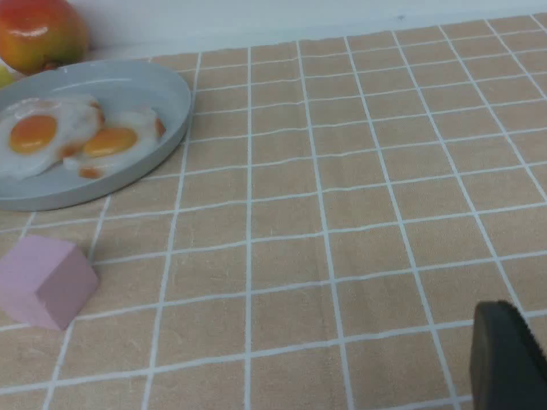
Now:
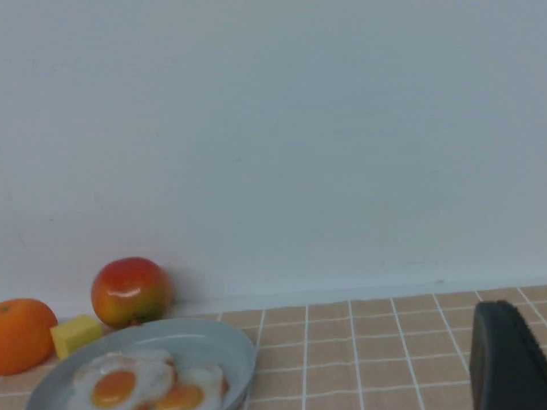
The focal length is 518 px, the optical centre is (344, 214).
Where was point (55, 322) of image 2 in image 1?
out of view
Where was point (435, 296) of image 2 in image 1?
[394, 33]
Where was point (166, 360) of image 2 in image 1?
[89, 103]
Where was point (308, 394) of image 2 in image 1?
[254, 133]
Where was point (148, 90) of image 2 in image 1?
out of view
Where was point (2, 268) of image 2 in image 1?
out of view
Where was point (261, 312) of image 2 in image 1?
[197, 55]
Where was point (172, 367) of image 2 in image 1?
[98, 109]
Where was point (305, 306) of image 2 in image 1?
[247, 48]
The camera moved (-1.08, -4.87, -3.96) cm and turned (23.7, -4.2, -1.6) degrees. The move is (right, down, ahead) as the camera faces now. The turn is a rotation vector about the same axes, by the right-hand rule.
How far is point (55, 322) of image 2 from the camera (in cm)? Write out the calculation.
In image 1: out of view, so can't triangulate
Depth ≈ 53.0 cm
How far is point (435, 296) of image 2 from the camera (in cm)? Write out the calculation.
In image 1: (394, 33)
Lens distortion: small
Without the rotation = (394, 33) rotated by (-23.7, 4.2, 1.6) degrees = (431, 256)
Disparity in y = 256 - 296 = -40 px
Pixels from centre = 256 - 214 = 42 px
Depth = (focal length · move down - pixels from centre · move ahead) / disparity = (518 · (-4.87) - 42 · (-3.96)) / (-40) = (-2522.66 - (-166.32)) / (-40) = -2356.34 / (-40) = 58.9 cm
